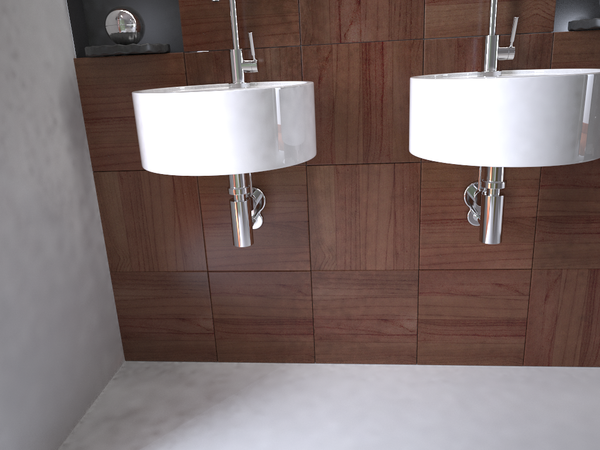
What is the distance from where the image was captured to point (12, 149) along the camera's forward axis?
3.83ft

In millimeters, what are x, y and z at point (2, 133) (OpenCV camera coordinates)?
(-652, -201, 1138)

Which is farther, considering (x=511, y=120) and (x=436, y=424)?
(x=436, y=424)

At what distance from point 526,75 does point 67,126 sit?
1.18 meters

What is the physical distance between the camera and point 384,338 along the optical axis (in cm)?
159

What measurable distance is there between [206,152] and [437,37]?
69 centimetres

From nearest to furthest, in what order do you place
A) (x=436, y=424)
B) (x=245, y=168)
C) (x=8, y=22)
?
(x=245, y=168) → (x=8, y=22) → (x=436, y=424)

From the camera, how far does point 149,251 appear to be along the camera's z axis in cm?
158

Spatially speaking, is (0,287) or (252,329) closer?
(0,287)

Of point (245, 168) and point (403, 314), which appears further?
point (403, 314)

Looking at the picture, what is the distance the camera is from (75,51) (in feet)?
4.72

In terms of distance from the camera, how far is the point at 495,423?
134 cm

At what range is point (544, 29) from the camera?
1.29 m

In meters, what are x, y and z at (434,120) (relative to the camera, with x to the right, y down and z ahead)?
(0.28, -0.21, 1.07)

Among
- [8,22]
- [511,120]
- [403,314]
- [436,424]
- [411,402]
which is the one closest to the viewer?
[511,120]

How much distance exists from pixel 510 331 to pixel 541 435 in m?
0.33

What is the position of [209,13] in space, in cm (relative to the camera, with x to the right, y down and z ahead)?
(-24, -55, 136)

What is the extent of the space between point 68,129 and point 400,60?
0.90m

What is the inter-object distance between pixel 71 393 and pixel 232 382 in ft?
1.46

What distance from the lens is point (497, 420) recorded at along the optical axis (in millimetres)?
1349

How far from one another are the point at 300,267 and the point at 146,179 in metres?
0.52

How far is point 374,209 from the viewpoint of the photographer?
4.83 ft

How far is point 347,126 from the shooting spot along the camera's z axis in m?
1.41
